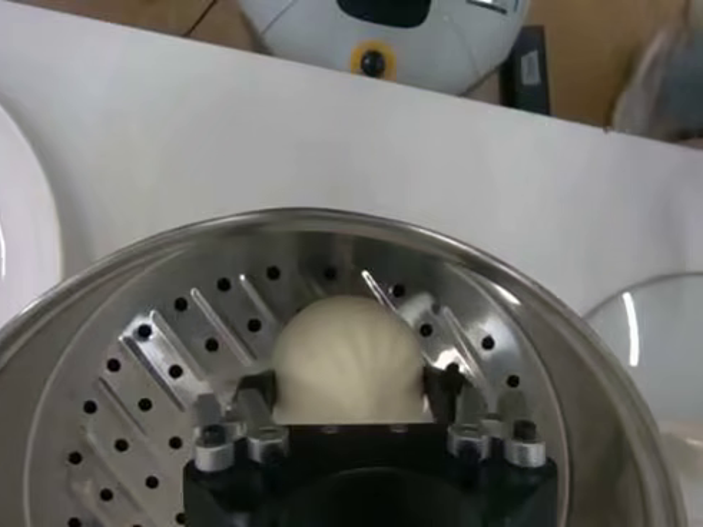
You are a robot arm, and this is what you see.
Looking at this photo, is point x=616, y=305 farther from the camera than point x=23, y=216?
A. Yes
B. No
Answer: A
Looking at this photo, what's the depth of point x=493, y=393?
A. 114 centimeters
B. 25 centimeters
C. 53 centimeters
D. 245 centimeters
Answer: B
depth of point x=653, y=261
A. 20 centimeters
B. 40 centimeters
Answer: B
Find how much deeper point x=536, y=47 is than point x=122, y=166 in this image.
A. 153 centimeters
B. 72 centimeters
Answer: B
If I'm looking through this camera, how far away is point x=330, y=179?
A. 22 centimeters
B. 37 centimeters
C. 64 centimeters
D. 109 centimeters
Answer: B
